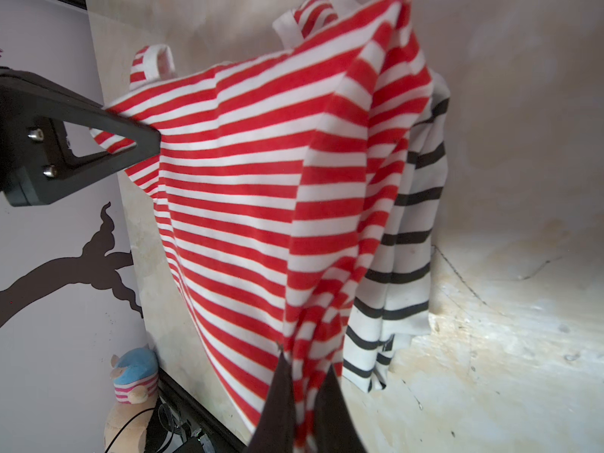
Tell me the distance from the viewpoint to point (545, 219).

4.1 inches

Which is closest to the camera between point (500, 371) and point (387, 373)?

Point (500, 371)

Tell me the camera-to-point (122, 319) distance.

22.6 inches

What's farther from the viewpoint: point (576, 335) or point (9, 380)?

Point (9, 380)

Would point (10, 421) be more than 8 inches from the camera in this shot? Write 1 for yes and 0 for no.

1

